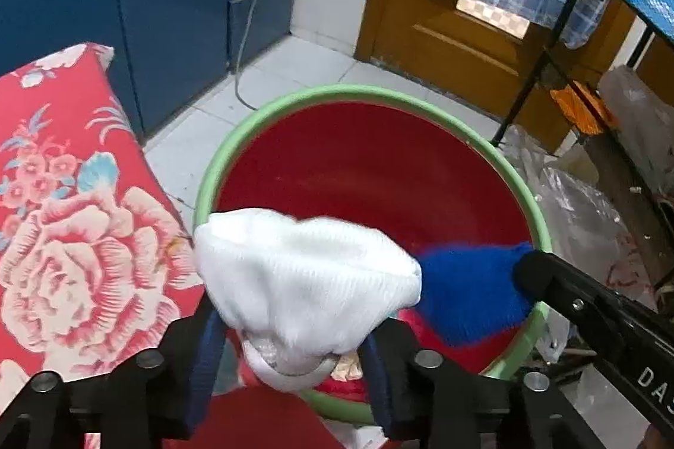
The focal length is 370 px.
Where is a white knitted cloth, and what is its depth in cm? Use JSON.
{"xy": [302, 292], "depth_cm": 8.8}
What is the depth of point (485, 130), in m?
1.173
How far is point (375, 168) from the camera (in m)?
0.349
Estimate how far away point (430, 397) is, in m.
0.067
